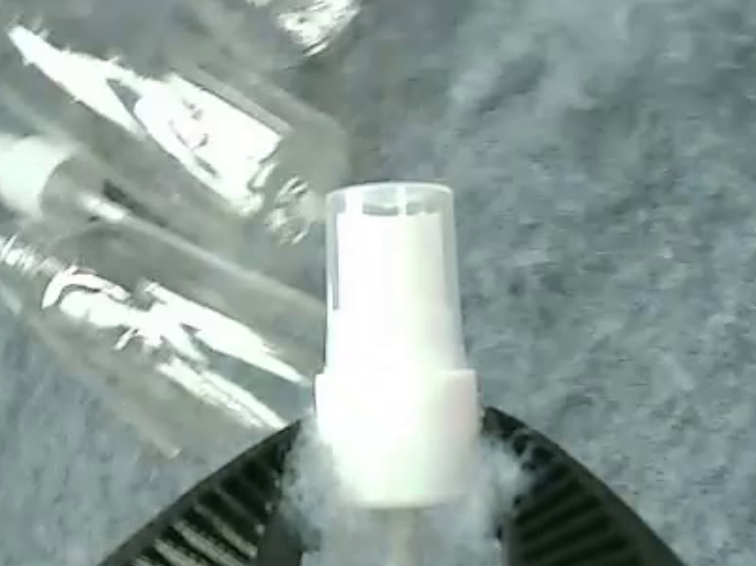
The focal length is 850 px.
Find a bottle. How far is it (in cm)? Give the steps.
Pixel: (198, 140)
Edges: (101, 169), (179, 42)
Apparent size = √((179 - 101)² + (169 - 42)²) = 149 px
Physical size ≈ 4.0 cm
Depth = focal length × physical size / apparent size = 850 × 4.0 / 149 = 22.8 cm
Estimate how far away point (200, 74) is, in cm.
22.5
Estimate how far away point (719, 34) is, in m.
0.190
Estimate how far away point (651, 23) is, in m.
0.194
